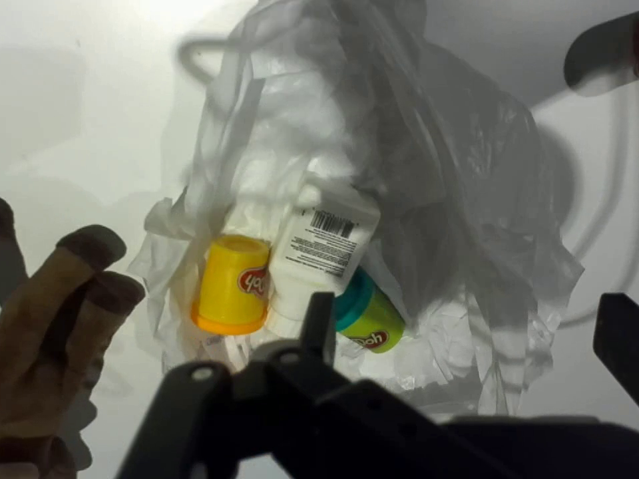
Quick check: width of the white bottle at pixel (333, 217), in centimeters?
~5.7cm
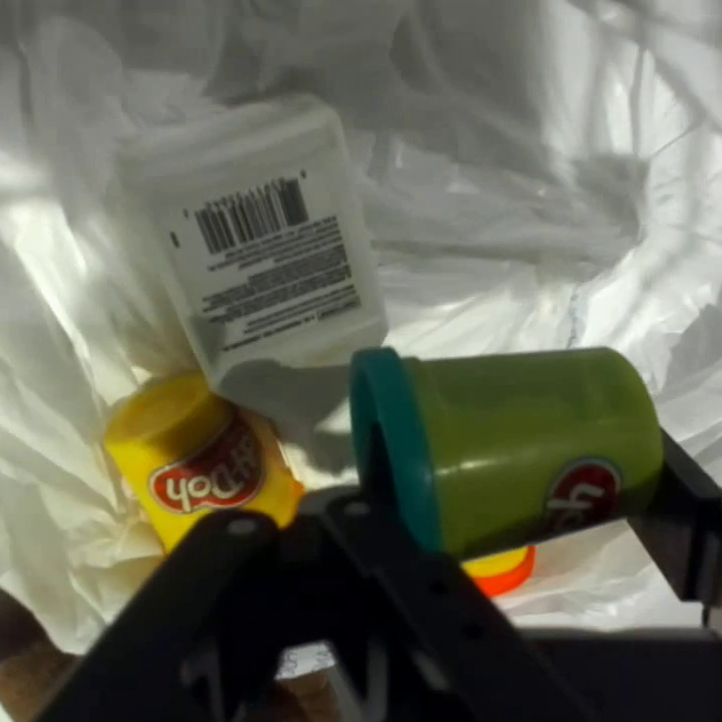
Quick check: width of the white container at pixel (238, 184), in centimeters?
~5.3cm
